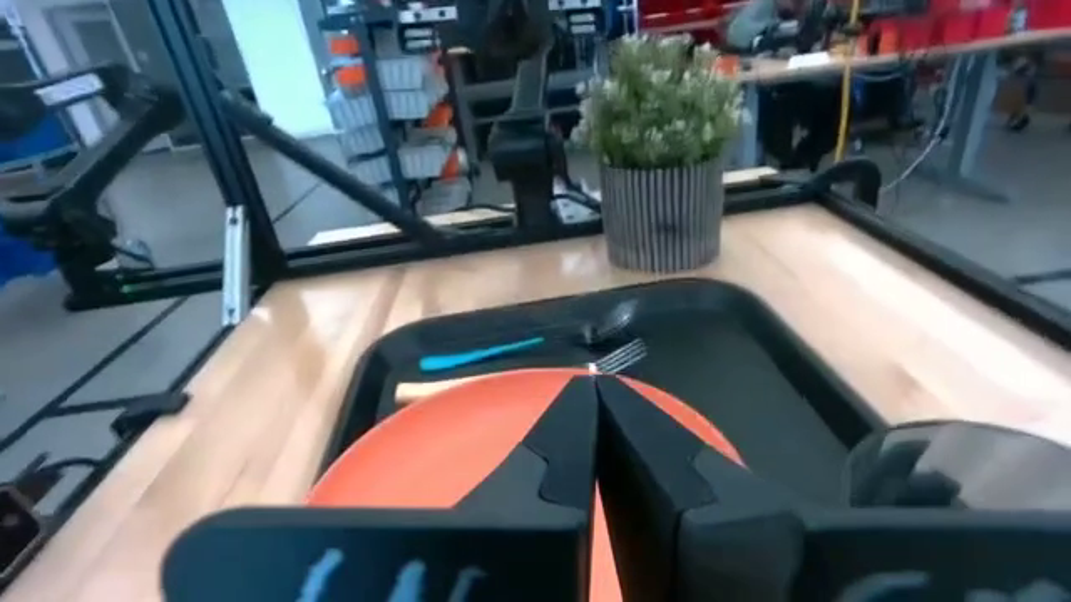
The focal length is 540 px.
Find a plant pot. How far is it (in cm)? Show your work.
Position in the image: (663, 203)
Edges: (602, 221), (722, 214)
Size in pixels = √((722 − 602)² + (221 − 214)²) = 120 px
Real size ≈ 12.4 cm
Distance = focal length × real size ÷ size in pixels = 540 × 12.4 ÷ 120 = 55.8 cm
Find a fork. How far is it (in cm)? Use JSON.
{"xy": [620, 360], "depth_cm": 43.5}
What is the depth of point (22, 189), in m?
0.645
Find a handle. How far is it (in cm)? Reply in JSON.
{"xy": [437, 362], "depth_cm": 46.8}
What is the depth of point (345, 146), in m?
2.640
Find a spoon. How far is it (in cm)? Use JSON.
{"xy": [599, 333], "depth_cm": 46.8}
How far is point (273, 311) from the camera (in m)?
0.619
